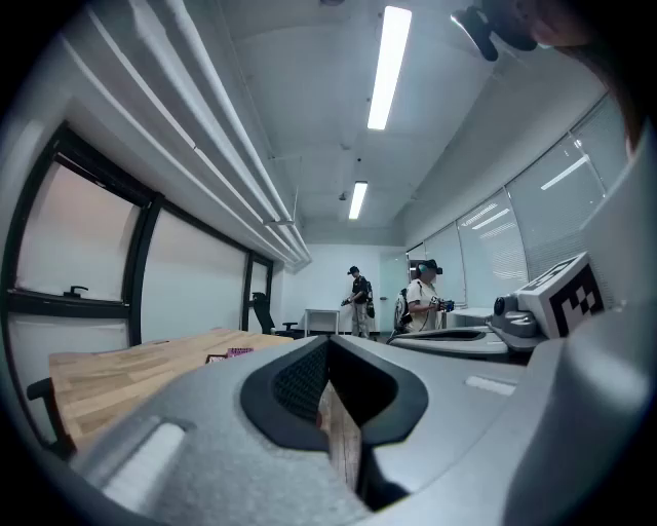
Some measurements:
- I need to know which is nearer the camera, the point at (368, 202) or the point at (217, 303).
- the point at (217, 303)
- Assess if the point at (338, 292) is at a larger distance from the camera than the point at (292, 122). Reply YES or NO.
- YES
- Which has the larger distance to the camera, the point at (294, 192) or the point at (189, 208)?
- the point at (294, 192)
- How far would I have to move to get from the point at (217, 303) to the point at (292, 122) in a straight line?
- 8.7 ft
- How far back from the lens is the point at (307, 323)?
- 12.6 ft
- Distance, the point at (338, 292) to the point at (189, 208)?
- 12.3 ft
